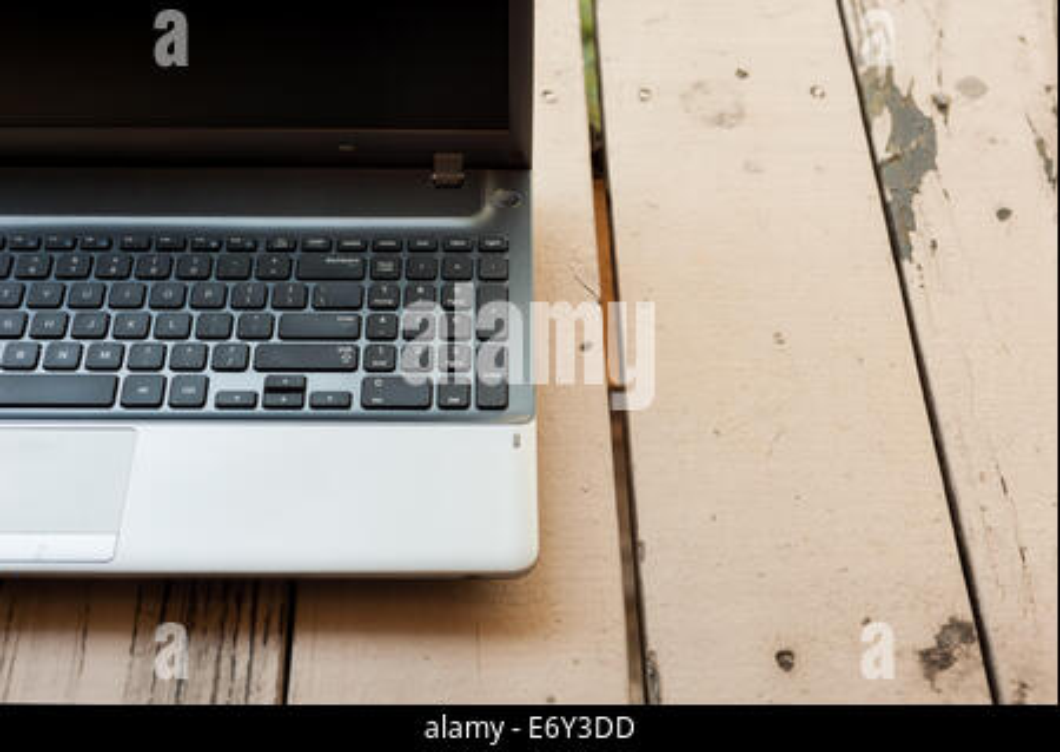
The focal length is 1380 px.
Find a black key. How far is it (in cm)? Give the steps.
Pixel: (307, 357)
Opposite edges: (255, 359), (356, 357)
Apparent size = sqrt((356 - 255)**2 + (359 - 357)**2) = 101 px
True size ~ 4.6 cm
Depth = focal length * true size / apparent size = 1380 * 4.6 / 101 = 62.9 cm
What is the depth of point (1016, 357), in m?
0.679
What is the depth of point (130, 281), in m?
0.647
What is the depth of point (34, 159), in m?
0.671
